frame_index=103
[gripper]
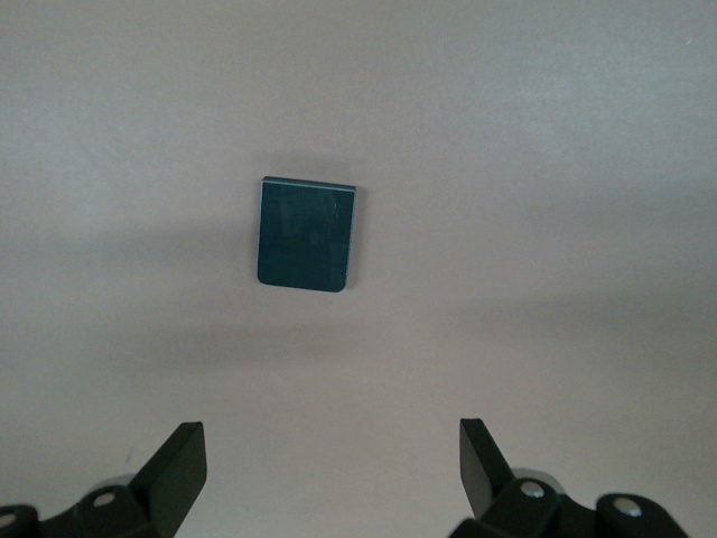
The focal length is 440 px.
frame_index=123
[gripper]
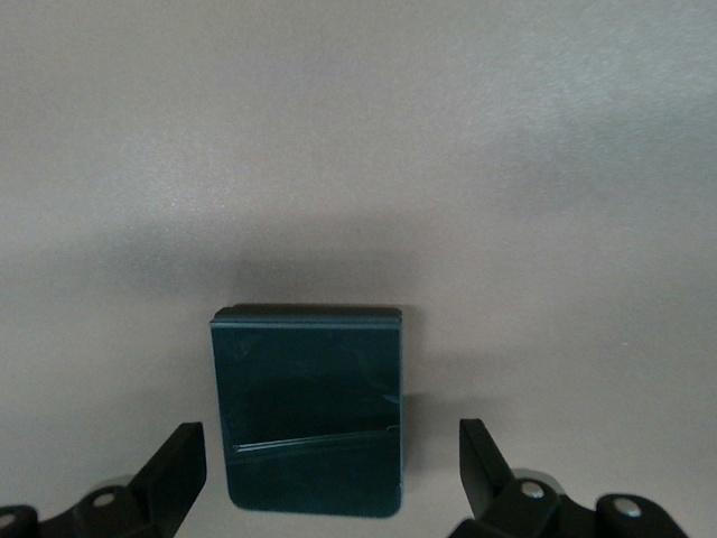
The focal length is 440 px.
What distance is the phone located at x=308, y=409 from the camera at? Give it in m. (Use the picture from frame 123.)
0.165 meters

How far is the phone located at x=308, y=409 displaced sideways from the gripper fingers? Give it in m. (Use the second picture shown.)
0.009 meters to the left

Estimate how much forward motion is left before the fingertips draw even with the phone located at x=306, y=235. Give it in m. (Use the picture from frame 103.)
0.182 meters

